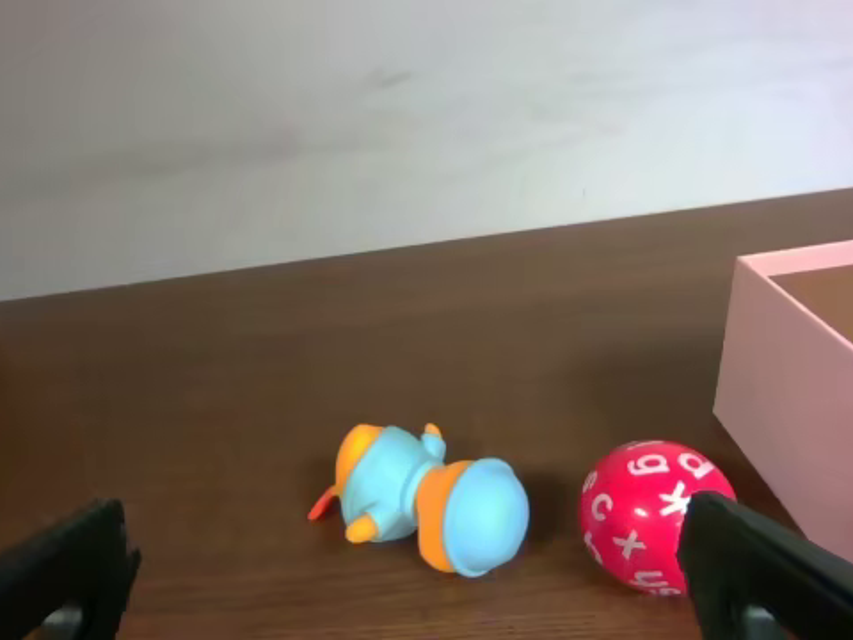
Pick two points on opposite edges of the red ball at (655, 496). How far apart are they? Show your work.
Actual size ≈ 6.1 cm
Edge pixels: (614, 575), (681, 447)
Apparent size = √((681 − 614)² + (575 − 447)²) = 144 px
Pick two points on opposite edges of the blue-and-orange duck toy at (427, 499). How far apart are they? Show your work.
Actual size ≈ 10.1 cm
Edge pixels: (338, 458), (519, 542)
Apparent size = √((519 − 338)² + (542 − 458)²) = 200 px
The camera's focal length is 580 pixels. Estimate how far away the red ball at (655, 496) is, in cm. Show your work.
Distance from the camera = focal length × actual size ÷ apparent size = 580 × 6.1 ÷ 144 = 24.6 cm
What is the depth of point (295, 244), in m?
0.626
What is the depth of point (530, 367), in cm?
40.5
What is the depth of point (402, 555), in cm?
28.9
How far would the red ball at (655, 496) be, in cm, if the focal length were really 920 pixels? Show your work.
Distance from the camera = focal length × actual size ÷ apparent size = 920 × 6.1 ÷ 144 = 39.0 cm
